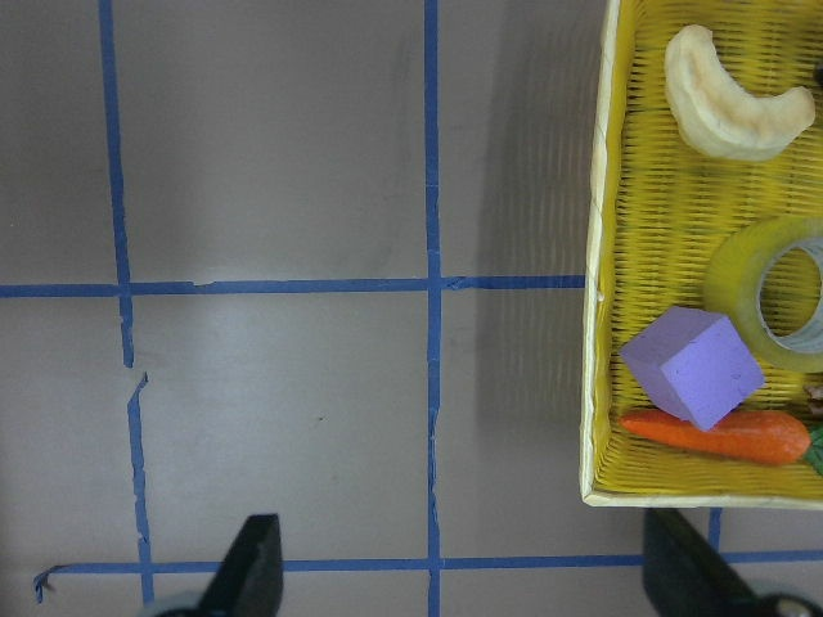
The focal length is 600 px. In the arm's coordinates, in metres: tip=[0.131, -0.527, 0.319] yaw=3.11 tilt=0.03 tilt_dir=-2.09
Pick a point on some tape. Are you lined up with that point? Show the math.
Tape: pixel (741, 264)
Where the gripper would land: (427, 351)
Offset right in the picture ~ 0.223 m
Offset up in the picture ~ 0.066 m
Picture right, in the arm's axes = (cos(yaw), sin(yaw)) = (cos(3.11), sin(3.11)) = (-1.000, 0.032)
Picture up, in the arm's axes = (-sin(yaw), cos(yaw)) = (-0.032, -1.000)
Move = offset right * picture right + offset up * picture up = 0.223 * (-1.000, 0.032) + 0.066 * (-0.032, -1.000) = (-0.225, -0.059) m
New position = tip + move = (0.131, -0.527) + (-0.225, -0.059) = (-0.094, -0.586) m
Length of the move = sqrt((-0.225)**2 + (-0.059)**2) = 0.233 m
Lined up (within 0.02 m)? 0.233 >= 0.02, so no
